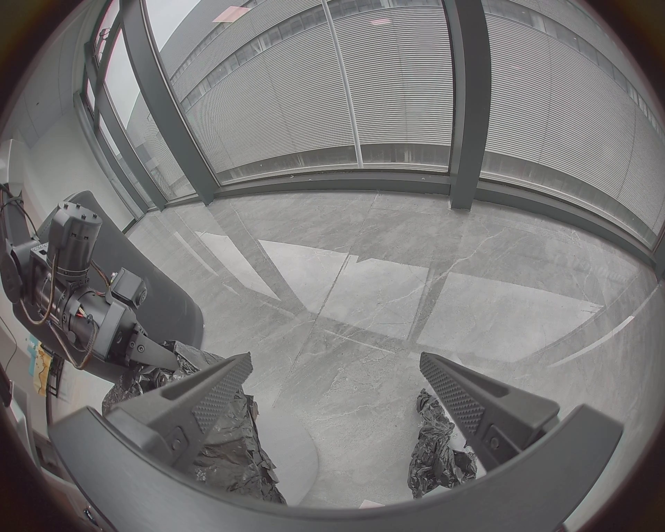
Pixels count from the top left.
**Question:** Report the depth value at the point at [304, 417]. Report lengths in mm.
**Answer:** 251 millimeters.

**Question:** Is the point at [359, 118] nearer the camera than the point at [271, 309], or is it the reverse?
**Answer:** The point at [271, 309].

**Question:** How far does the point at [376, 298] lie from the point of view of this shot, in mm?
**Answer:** 370 millimeters.

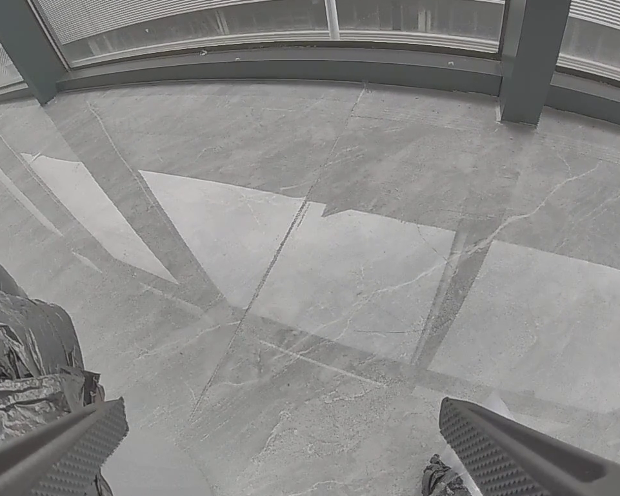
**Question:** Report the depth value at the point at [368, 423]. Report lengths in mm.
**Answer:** 294 millimeters.

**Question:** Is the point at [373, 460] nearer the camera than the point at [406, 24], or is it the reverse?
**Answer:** The point at [373, 460].

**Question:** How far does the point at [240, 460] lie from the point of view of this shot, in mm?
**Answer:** 285 millimeters.

